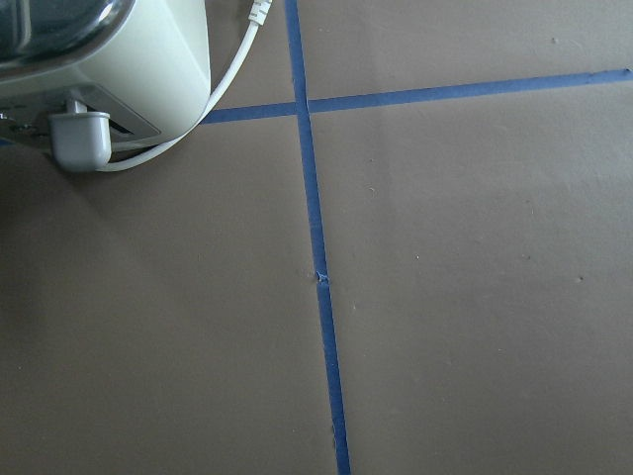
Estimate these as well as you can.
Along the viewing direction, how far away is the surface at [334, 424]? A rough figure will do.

~14in

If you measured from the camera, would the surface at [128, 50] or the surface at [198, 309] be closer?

The surface at [128, 50]

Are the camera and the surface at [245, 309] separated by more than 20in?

No

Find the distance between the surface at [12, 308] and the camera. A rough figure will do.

~13in

